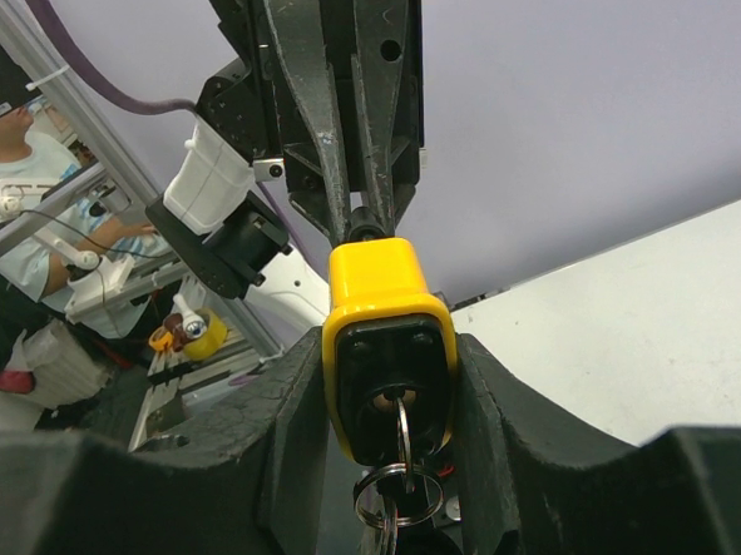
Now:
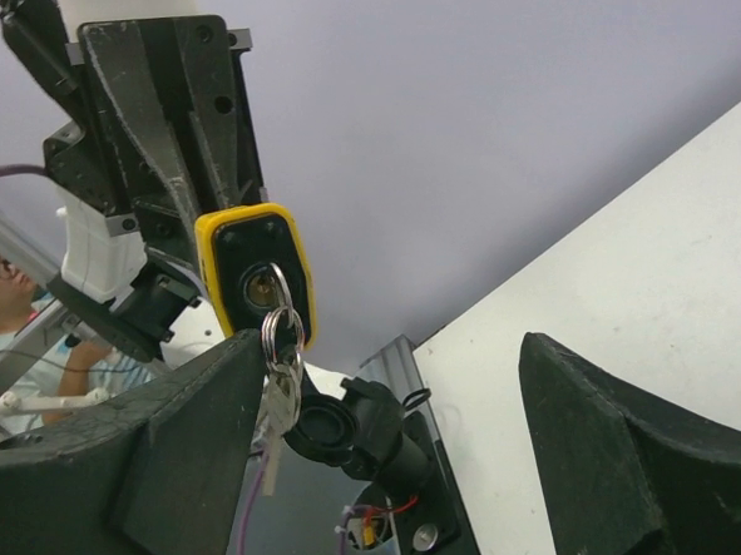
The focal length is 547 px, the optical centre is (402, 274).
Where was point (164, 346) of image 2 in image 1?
[253, 289]
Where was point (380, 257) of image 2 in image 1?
[447, 216]
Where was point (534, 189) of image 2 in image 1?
[613, 190]
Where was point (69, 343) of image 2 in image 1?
[94, 212]
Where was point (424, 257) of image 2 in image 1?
[487, 227]
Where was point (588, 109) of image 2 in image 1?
[693, 128]
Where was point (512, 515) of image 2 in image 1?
hidden
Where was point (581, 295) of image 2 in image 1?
[637, 312]
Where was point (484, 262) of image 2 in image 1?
[540, 245]
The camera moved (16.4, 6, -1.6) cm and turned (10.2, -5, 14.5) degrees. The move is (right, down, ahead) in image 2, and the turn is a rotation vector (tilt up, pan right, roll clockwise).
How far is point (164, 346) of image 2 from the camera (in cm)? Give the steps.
In image 1: (253, 289)
Lens distortion: small
Corrected for the turn = (253, 289) rotated by (-10.2, 5, -14.5) degrees = (320, 417)
Shift in x = 320 - 164 = 156 px
Pixels from centre = 320 - 402 = -82 px
Depth = (focal length · move right - pixels from centre · move ahead) / shift = (547 · 16.4 - (-82) · (-1.6)) / 156 = (8970.8 - 131.2) / 156 = 8839.6 / 156 = 56.7 cm
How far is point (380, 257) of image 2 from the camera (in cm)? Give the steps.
In image 1: (447, 216)
Lens distortion: small
Corrected for the turn = (447, 216) rotated by (-10.2, 5, -14.5) degrees = (491, 297)
Shift in x = 491 - 380 = 111 px
Pixels from centre = 491 - 402 = 89 px
Depth = (focal length · move right - pixels from centre · move ahead) / shift = (547 · 16.4 - 89 · (-1.6)) / 111 = (8970.8 - (-142.4)) / 111 = 9113.2 / 111 = 82.1 cm
